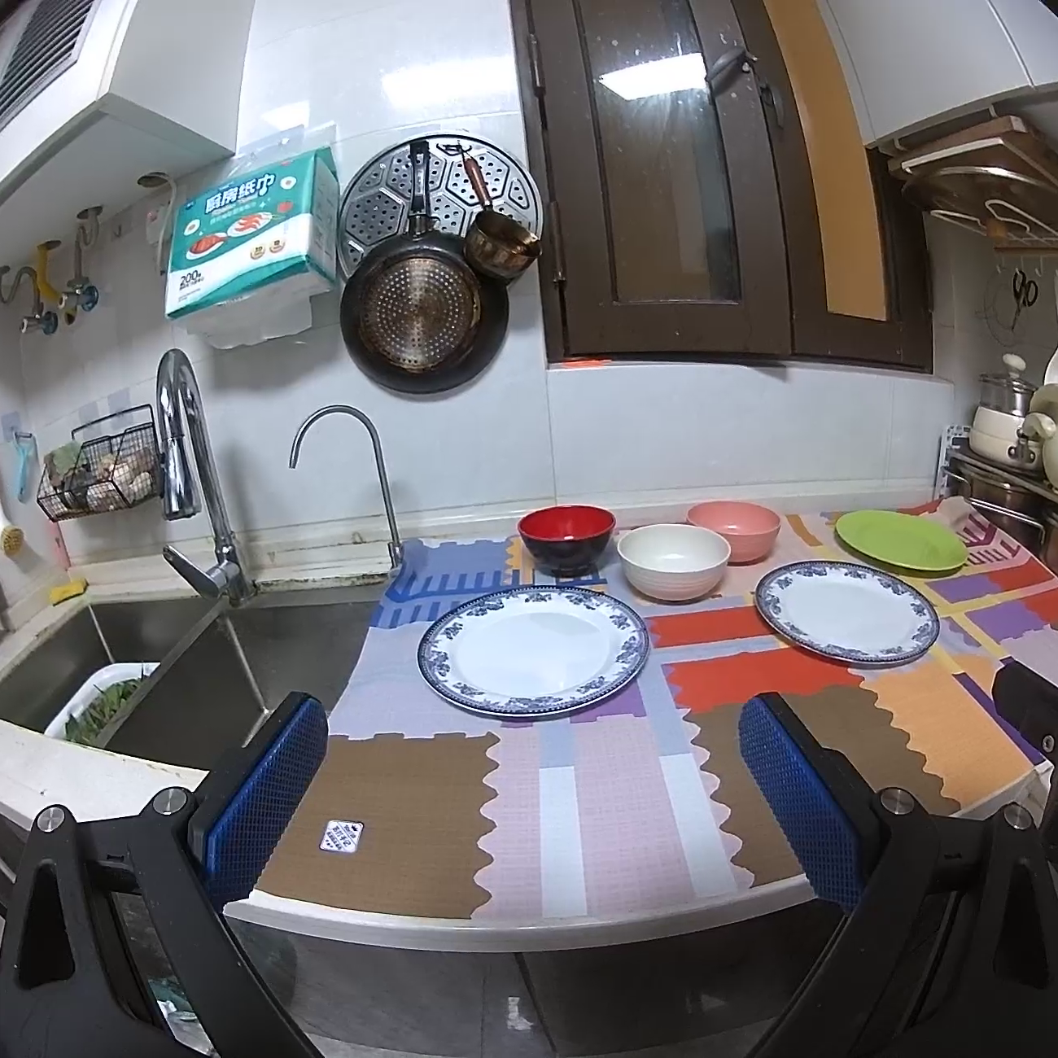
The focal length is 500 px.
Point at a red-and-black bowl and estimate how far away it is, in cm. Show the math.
Location: (586, 538)
Endpoints: (523, 539), (609, 539)
Size in pixels = 609 − 523 = 86 px
Real size ≈ 9.6 cm
Distance = focal length × real size ÷ size in pixels = 500 × 9.6 ÷ 86 = 55.8 cm
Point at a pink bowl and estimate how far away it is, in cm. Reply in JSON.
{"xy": [735, 516], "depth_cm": 63.8}
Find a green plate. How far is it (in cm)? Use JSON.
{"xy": [907, 541], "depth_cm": 58.1}
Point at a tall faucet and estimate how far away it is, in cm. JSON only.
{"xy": [174, 387], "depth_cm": 39.1}
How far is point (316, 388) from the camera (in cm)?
62.3
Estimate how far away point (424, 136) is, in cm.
47.7
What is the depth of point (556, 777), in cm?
31.5
